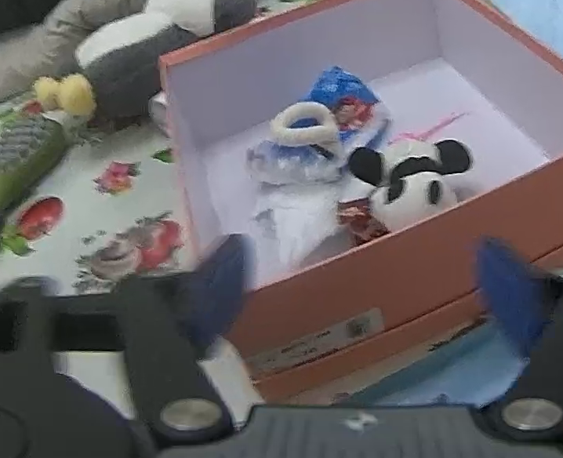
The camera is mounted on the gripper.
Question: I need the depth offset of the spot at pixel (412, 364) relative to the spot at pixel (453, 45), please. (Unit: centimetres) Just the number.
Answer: -19.5

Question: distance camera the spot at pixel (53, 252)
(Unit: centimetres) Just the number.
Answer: 60.1

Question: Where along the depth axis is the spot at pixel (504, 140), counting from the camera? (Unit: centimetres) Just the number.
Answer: 52.7

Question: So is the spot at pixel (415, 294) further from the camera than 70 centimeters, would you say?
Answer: no

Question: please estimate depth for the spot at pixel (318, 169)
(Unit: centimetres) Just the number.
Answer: 50.1

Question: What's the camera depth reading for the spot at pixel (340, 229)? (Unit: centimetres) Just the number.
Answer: 48.1

